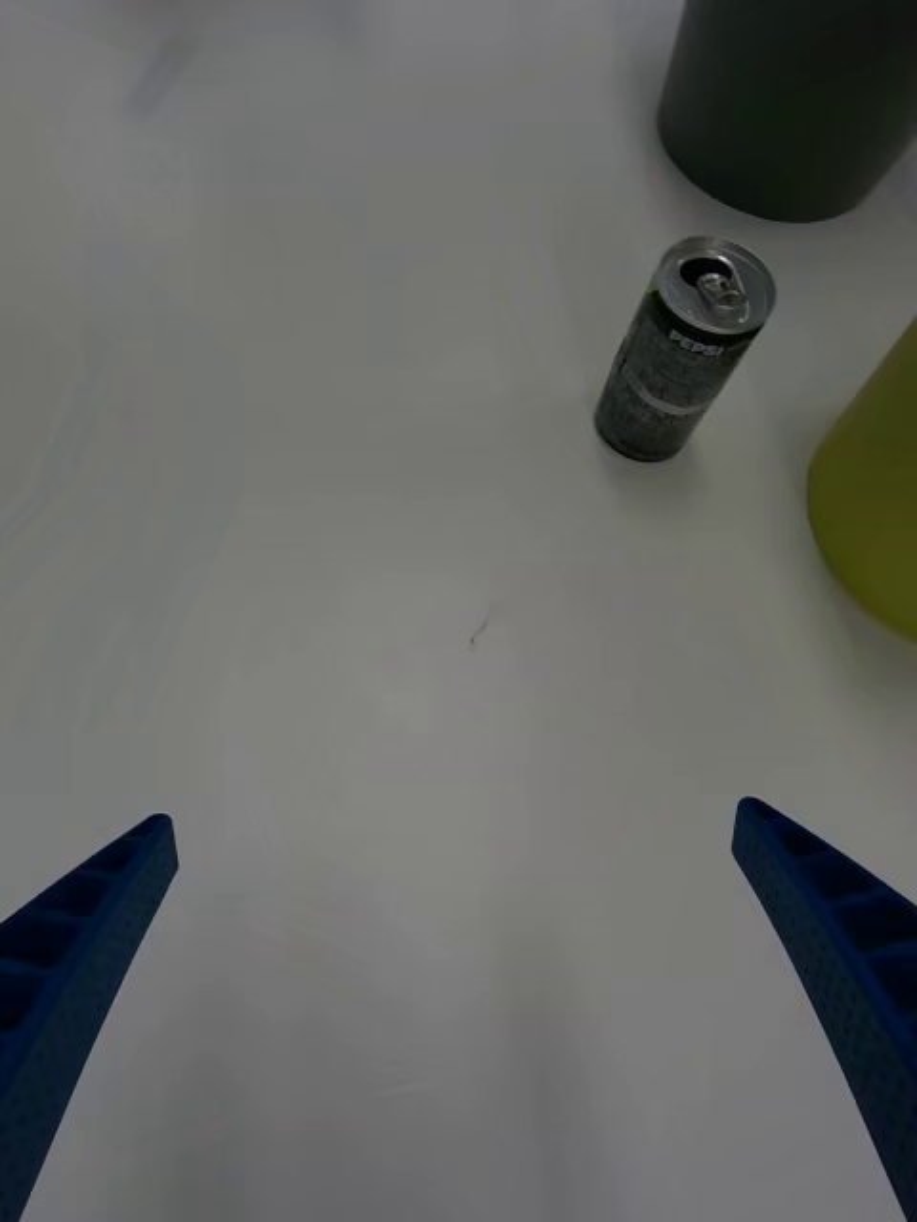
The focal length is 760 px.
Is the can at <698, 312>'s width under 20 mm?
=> no
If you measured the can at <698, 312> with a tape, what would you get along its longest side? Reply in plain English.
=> Tip to tip, the can at <698, 312> measures about 108 mm.
